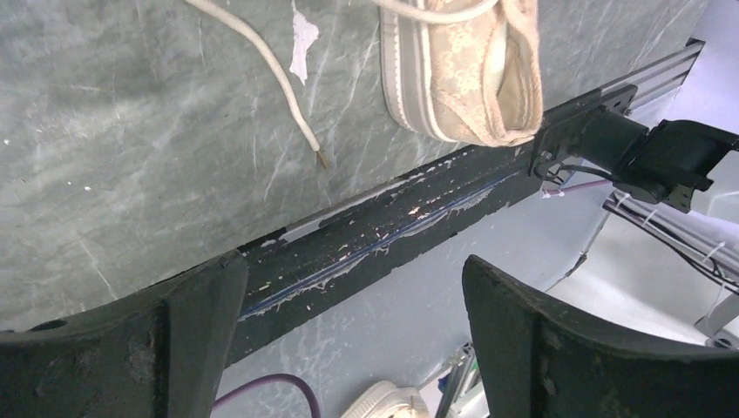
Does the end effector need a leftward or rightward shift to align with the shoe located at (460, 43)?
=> right
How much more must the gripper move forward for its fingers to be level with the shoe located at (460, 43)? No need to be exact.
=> 4 inches
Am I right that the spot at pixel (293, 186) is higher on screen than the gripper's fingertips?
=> yes
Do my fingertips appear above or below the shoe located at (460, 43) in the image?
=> below
